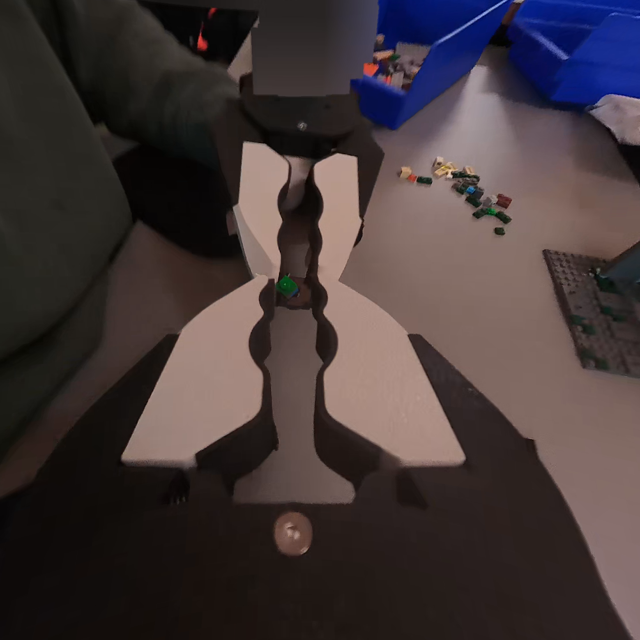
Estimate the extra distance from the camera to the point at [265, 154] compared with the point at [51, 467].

around 117 millimetres

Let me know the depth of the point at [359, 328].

around 99 millimetres

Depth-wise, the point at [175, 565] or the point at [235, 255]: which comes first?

the point at [175, 565]

